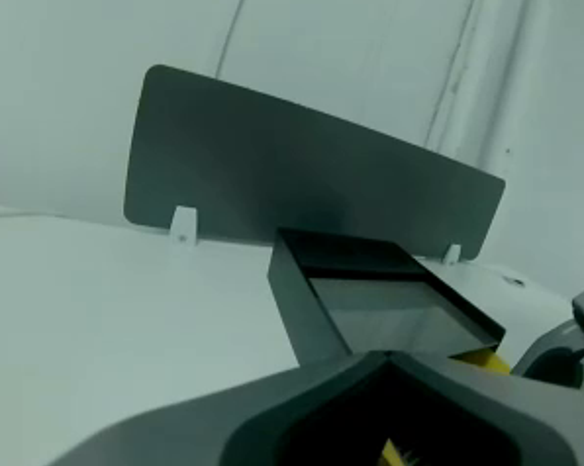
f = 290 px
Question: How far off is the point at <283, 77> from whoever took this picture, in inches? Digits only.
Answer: 21.4

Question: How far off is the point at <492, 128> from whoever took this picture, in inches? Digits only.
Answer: 26.7

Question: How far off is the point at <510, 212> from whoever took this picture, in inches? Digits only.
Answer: 31.5

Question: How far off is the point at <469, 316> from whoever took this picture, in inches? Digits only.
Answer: 12.3

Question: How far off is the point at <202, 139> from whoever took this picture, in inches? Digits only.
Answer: 17.4

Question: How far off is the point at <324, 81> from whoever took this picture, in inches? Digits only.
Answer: 22.2

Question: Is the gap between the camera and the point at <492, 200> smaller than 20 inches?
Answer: No.

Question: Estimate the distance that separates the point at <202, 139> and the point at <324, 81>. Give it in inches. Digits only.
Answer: 11.3

